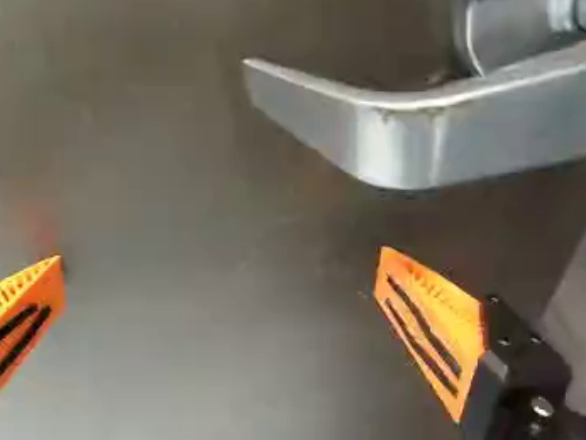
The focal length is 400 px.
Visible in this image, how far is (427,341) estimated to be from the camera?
0.16 metres

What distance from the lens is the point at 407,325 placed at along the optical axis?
0.563ft

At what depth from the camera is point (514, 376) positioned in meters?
0.13

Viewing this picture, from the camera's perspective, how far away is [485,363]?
0.13 metres

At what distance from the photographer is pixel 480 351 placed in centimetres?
13.3

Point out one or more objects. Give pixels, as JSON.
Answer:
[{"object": "lever handle", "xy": [454, 124]}]

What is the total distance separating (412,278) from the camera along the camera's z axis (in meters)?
0.17

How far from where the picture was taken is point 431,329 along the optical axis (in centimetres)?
15.3
